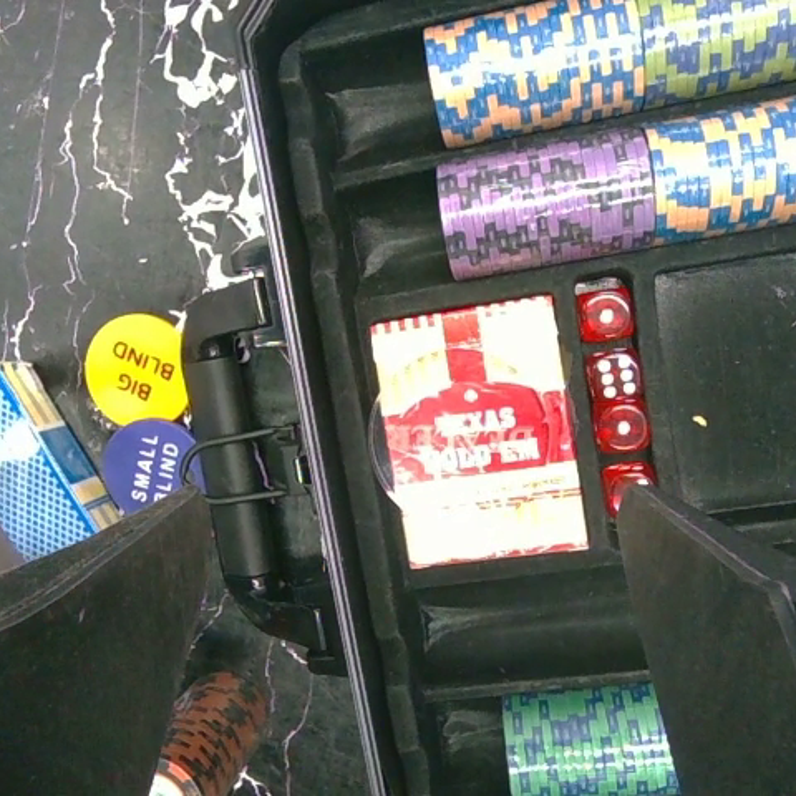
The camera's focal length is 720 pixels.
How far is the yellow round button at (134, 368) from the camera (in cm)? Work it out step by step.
Actual size ≈ 4.3 cm
Opposite edges: (128, 316), (141, 418)
Size in pixels = √((141 − 128)² + (418 − 316)²) = 103 px
Depth = focal length × actual size / size in pixels = 720 × 4.3 / 103 = 30.1 cm
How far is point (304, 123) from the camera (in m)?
0.244
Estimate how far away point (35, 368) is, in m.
0.311
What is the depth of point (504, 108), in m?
0.232
